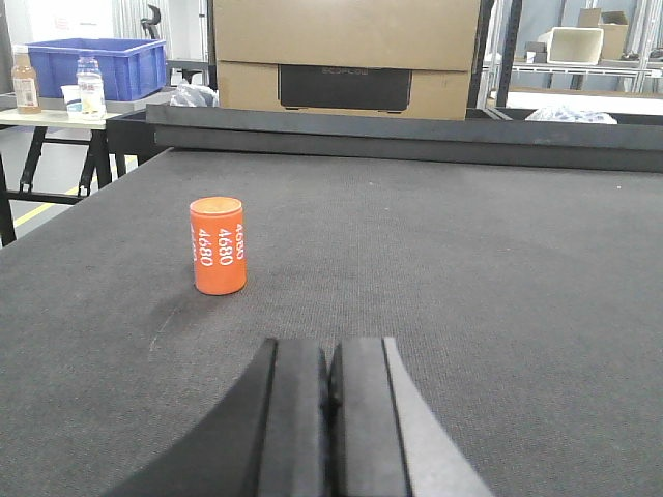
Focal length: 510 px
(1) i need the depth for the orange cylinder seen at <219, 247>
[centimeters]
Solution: 44.7 cm.
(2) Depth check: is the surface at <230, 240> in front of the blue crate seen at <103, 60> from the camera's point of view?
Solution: Yes.
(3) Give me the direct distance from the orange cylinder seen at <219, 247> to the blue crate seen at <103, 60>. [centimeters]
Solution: 127.8 cm.
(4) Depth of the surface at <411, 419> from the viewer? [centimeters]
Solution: 8.4 cm.
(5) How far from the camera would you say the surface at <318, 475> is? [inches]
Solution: 2.8 in.
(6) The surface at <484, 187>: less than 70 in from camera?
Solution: Yes.
